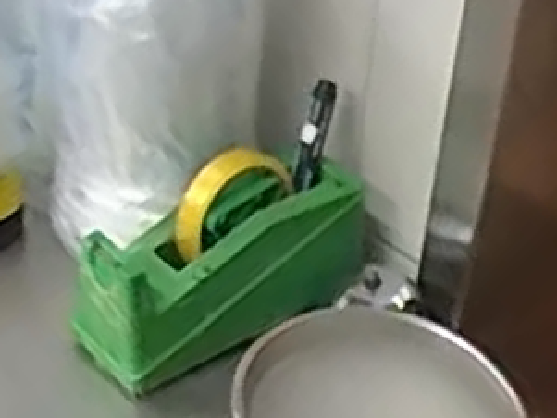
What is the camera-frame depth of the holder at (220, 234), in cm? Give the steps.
Edges: (87, 359), (354, 178)
Real span across the view ≈ 22.1 cm
Span in pixels = √((354 - 87)² + (359 - 178)²) = 323 px
Focal length ≈ 1200 px
Depth = focal length × real span / span in pixels = 1200 × 22.1 / 323 = 82.1 cm
